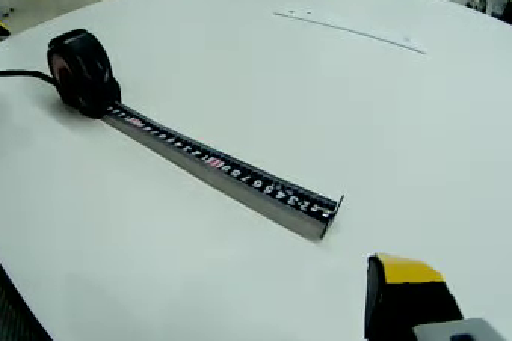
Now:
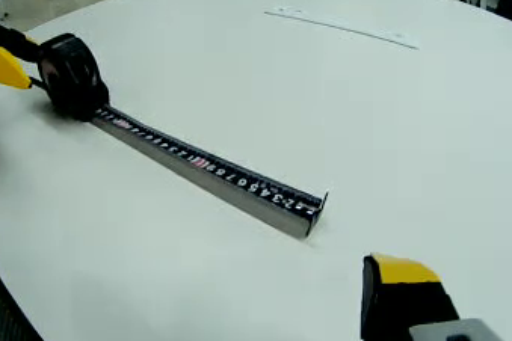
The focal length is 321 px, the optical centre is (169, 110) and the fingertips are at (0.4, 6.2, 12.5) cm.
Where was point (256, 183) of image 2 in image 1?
[271, 184]
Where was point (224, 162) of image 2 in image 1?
[239, 163]
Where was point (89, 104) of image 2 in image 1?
[101, 102]
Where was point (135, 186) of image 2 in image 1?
[147, 185]
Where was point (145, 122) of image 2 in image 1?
[158, 121]
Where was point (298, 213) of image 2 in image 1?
[313, 215]
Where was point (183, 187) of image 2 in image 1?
[196, 188]
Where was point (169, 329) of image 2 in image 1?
[169, 330]
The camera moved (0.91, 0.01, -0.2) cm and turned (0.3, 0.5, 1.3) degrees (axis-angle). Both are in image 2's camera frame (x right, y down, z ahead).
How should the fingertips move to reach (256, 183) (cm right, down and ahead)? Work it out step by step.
In image 1: (271, 184)
Lens distortion: too large to triangulate
Estimated depth ~ 22.3 cm
Right of the camera ~ 6.3 cm
Down from the camera ~ 5.3 cm
Offset = (right, down, depth) - fingertips = (6.3, 5.3, 22.3) - (0.4, 6.2, 12.5) = (5.9, -0.9, 9.8) cm
Between the fingers? no
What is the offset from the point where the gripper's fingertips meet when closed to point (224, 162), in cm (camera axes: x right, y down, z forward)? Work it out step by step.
In image 1: (239, 163)
Lens distortion: too large to triangulate
Estimated depth ~ 24.8 cm
Right of the camera = (x - centre x) * depth / focal length = (224 - 169) * 24.8 / 321 = 4.2 cm
Down from the camera = (y - centre y) * depth / focal length = (162 - 110) * 24.8 / 321 = 4.0 cm
Offset = (right, down, depth) - fingertips = (4.2, 4.0, 24.8) - (0.4, 6.2, 12.5) = (3.8, -2.2, 12.3) cm
Between the fingers? no
